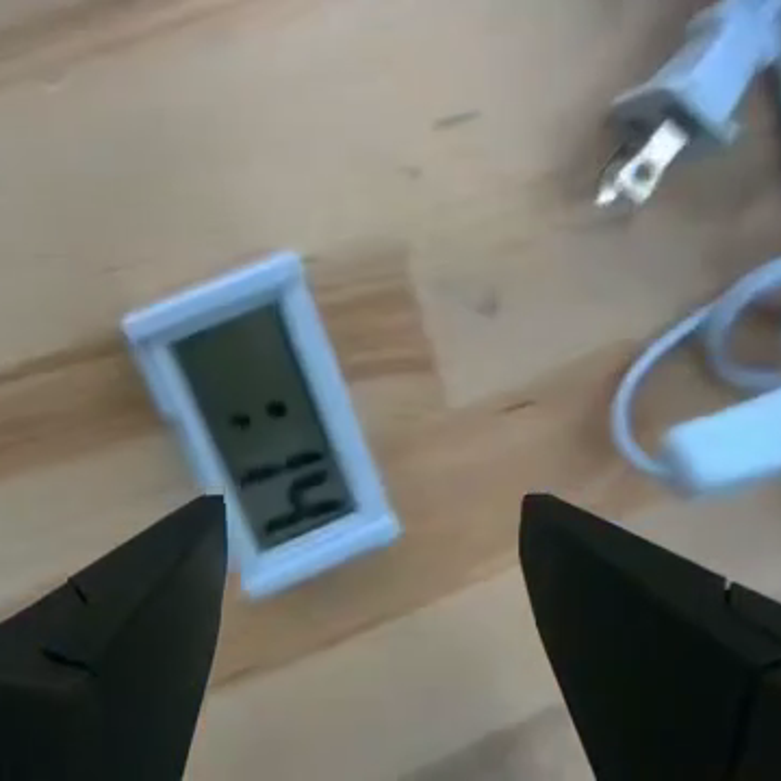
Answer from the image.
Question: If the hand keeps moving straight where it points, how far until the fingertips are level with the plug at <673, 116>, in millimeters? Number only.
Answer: 49

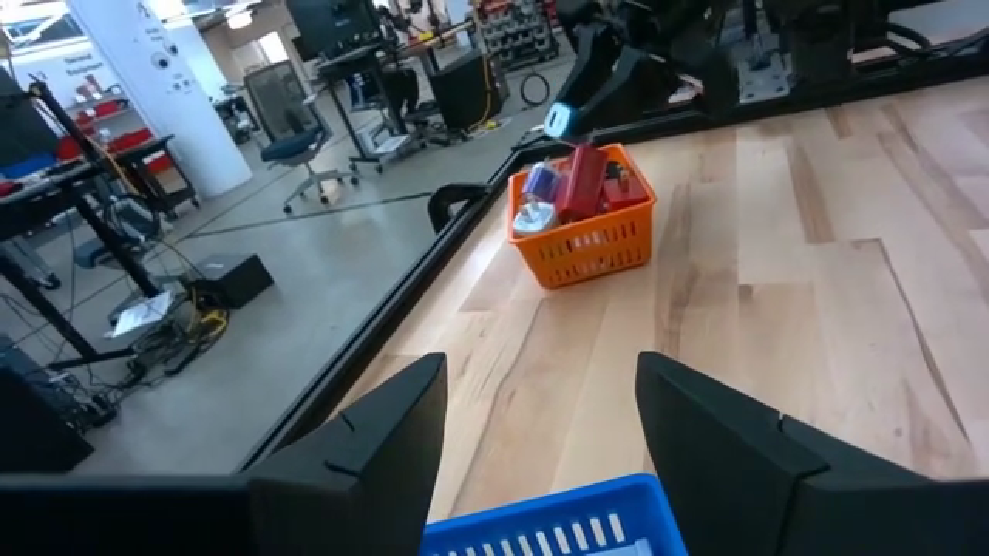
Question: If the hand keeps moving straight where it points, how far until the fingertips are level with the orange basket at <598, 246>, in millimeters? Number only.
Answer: 272

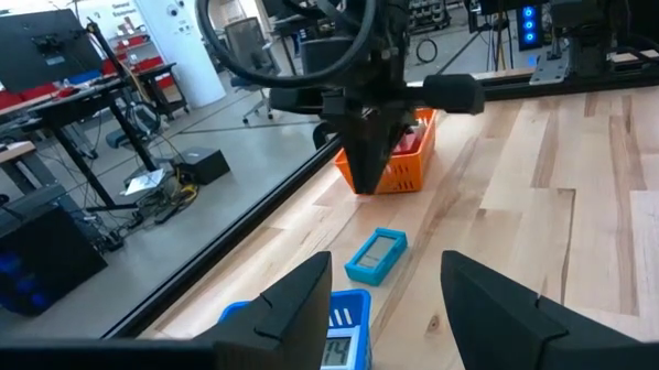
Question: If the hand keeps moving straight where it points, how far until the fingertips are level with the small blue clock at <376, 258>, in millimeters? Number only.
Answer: 204

